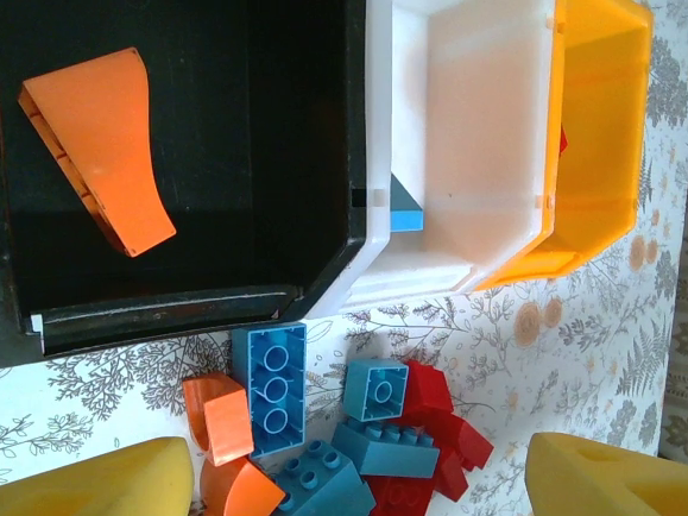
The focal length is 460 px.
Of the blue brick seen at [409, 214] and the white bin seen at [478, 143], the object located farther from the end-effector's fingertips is the white bin.
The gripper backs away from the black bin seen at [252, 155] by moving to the right.
